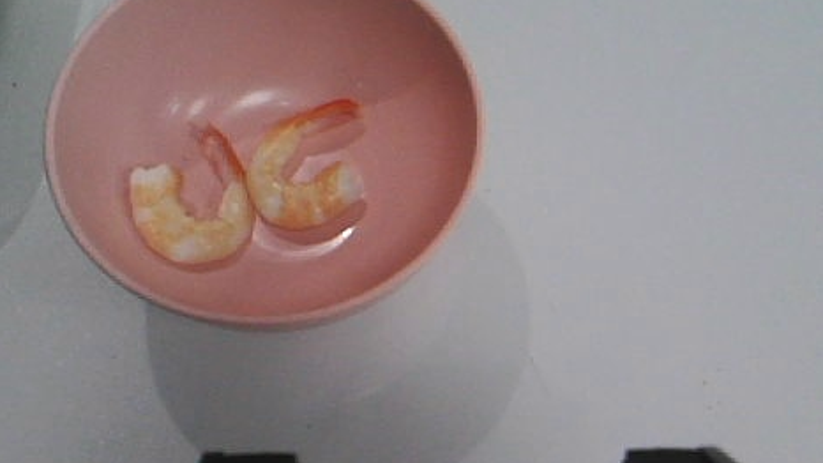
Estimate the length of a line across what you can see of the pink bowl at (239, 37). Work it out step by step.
Real size ≈ 13.2 cm
Opposite edges: (46, 136), (479, 136)
Apparent size = 479 - 46 = 433 px
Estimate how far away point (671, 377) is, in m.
0.32
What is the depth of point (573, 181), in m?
0.34
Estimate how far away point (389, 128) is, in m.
0.32
